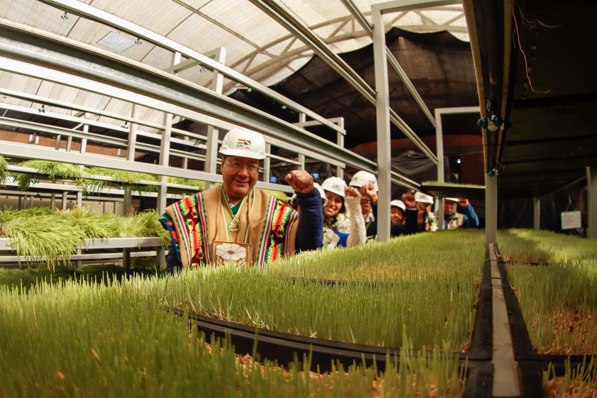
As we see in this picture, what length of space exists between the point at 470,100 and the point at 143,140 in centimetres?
559

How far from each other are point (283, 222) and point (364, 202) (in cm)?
140

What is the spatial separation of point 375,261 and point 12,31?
82 centimetres

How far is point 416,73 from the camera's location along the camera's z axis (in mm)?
5605

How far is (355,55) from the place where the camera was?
5.00 metres

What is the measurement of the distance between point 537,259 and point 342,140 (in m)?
2.16

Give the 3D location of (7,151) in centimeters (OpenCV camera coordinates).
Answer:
(-73, -12, 88)

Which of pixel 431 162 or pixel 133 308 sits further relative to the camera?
pixel 431 162

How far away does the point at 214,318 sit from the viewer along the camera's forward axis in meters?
0.45

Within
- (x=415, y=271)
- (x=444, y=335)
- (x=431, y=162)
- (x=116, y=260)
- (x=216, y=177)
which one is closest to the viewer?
(x=444, y=335)

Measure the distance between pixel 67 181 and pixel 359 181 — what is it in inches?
82.8

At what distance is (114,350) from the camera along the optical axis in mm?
321

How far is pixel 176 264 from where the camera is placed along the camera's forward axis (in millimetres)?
1339

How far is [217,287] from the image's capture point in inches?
21.3

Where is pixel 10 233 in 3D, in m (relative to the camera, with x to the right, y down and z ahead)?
(-0.84, 0.10, 1.03)

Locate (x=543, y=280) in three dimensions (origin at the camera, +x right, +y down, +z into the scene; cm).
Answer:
(43, 14, 63)

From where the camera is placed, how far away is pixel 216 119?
3.89 ft

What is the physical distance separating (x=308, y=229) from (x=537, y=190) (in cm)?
225

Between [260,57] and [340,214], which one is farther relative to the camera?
[260,57]

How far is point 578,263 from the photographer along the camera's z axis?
87 centimetres

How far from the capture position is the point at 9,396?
11.4 inches

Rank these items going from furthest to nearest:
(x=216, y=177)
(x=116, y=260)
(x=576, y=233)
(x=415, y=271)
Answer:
(x=576, y=233) → (x=116, y=260) → (x=216, y=177) → (x=415, y=271)

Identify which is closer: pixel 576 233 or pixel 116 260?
pixel 116 260
